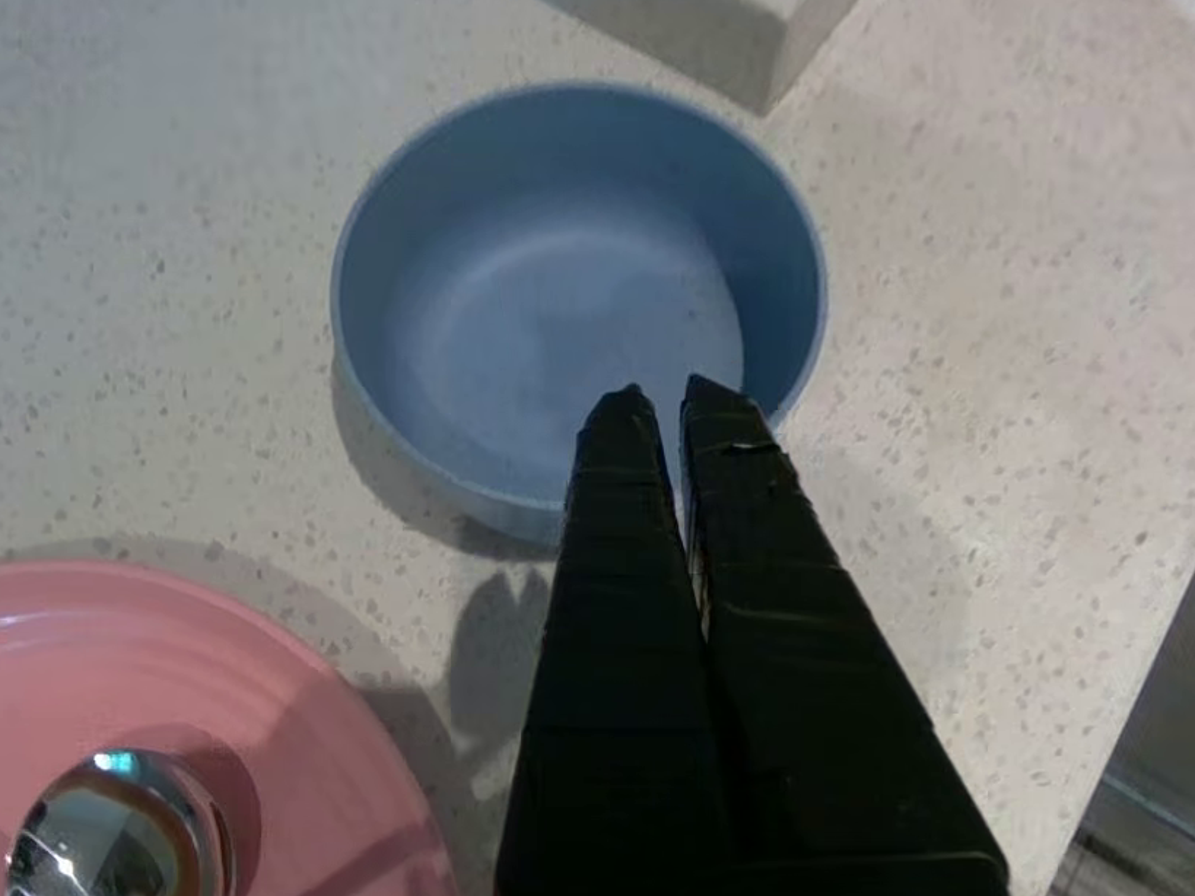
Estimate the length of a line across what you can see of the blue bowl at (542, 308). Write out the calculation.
Physical size: about 13.9 cm
Endpoints: (343, 419), (783, 176)
Size in the image = sqrt((783 - 343)^2 + (419 - 176)^2) = 503 px
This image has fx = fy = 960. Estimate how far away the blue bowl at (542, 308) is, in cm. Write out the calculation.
Distance from the camera = focal length * physical size / size in the image = 960 * 13.9 / 503 = 26.5 cm
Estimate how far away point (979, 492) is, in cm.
27.1
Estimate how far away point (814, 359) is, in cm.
23.0
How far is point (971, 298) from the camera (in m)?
0.30
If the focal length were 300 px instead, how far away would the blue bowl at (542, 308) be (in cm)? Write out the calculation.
Distance from the camera = focal length * physical size / size in the image = 300 * 13.9 / 503 = 8.3 cm
